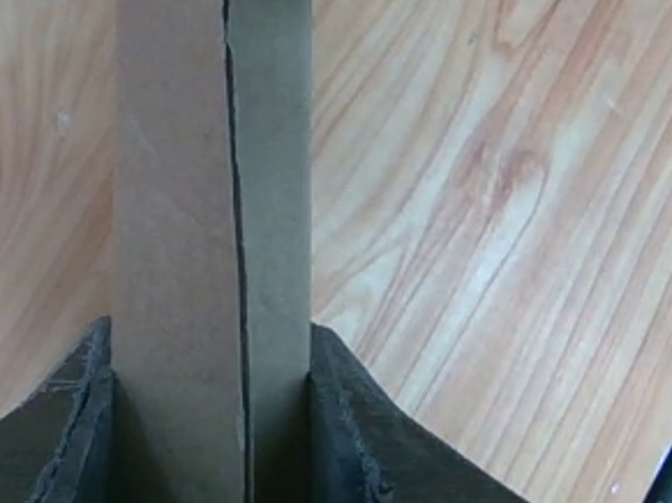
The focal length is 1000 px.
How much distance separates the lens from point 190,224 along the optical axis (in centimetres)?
11.3

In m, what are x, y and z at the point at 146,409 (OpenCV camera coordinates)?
(-0.022, 0.018, 0.113)

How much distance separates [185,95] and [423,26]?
0.111 m

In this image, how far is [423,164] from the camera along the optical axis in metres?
0.213

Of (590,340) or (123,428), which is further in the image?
(590,340)

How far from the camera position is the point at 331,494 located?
98mm

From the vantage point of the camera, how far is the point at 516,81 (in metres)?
0.219

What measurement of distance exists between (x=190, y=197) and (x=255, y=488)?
3.3 cm

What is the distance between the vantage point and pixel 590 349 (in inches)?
8.58

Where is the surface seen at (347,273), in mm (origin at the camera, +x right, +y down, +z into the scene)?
(2, 4, 208)

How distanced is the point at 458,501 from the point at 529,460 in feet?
0.433

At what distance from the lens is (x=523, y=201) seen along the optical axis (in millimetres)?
217

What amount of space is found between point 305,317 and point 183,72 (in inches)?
1.26

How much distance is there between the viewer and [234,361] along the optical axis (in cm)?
10.9

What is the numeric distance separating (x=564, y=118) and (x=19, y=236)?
0.118 m

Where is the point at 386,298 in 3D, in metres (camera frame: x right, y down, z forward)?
(0.010, 0.010, 0.210)

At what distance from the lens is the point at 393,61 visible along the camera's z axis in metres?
0.213

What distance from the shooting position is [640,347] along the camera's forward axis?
8.67 inches

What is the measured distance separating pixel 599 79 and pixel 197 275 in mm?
138
